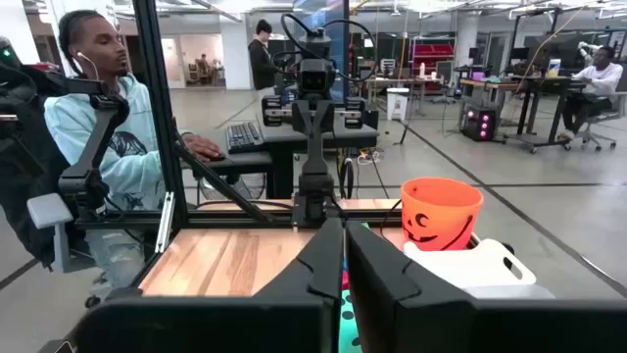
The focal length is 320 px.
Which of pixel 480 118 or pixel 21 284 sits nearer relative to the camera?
pixel 21 284

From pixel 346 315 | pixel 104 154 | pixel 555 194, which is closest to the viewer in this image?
pixel 346 315

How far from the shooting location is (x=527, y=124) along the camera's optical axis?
184.03 inches

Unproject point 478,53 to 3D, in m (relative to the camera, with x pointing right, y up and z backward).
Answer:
(2.602, 1.965, -5.028)

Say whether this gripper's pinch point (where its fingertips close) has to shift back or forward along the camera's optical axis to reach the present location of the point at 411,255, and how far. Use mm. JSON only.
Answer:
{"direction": "forward", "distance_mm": 525}

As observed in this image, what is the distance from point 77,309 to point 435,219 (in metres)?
1.906

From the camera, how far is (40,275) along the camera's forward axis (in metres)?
1.939

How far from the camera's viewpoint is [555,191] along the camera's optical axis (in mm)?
3062

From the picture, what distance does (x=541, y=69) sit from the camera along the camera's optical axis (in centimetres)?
412.8

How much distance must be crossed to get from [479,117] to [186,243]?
187.08 inches

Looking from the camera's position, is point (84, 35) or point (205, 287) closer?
point (205, 287)

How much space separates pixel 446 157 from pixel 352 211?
3492mm

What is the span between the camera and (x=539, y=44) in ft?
13.561

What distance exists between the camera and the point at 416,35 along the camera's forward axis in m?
5.138

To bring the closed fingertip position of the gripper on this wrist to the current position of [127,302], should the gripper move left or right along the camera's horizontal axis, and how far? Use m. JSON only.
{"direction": "left", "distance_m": 0.031}

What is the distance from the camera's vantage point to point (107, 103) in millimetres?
879

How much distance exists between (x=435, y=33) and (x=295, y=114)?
5474 millimetres

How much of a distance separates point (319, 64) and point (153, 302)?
54.4cm

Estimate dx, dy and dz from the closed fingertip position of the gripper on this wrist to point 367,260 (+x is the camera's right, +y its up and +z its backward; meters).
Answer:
(0.002, -0.001, 0.032)

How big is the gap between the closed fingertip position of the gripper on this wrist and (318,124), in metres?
0.429

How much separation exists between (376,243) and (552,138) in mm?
5313

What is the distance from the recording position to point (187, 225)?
2.766 feet

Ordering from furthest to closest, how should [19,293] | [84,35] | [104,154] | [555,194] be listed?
[555,194] → [19,293] → [84,35] → [104,154]

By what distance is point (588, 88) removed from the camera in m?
4.093

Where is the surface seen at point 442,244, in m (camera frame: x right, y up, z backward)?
(0.278, -0.145, -0.692)

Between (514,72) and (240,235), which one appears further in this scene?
(514,72)

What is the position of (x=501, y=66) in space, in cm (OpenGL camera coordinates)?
(297.2, 177.3, -504.9)
